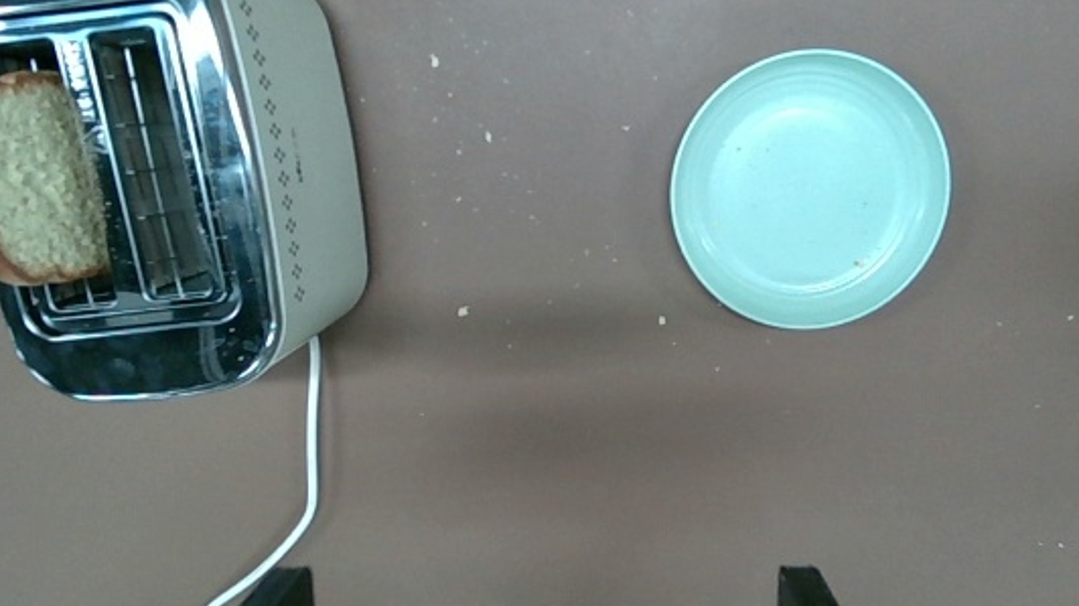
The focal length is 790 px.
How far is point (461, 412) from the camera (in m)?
0.615
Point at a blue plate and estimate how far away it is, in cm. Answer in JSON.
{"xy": [810, 187], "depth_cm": 57.0}
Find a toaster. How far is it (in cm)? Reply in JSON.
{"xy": [193, 55], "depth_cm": 38.7}
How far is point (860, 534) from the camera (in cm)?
63.3
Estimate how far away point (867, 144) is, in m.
0.562
